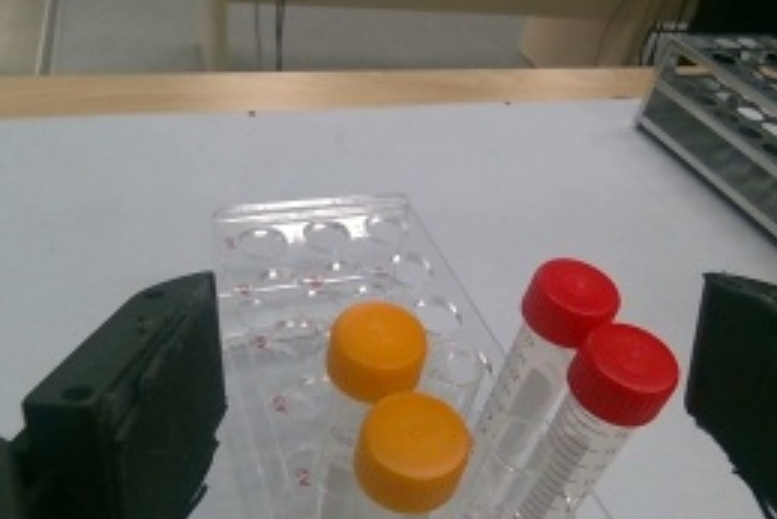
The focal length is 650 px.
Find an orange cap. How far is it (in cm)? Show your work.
Position in the image: (415, 436)
Opposite edges: (392, 509), (430, 396)
Size in pixels = sqrt((430 - 392)**2 + (509 - 396)**2) = 119 px
True size ~ 2.3 cm
Distance = focal length * true size / size in pixels = 650 * 2.3 / 119 = 12.6 cm
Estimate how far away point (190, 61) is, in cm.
200.3
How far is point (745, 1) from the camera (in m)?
1.35
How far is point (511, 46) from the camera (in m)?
2.40
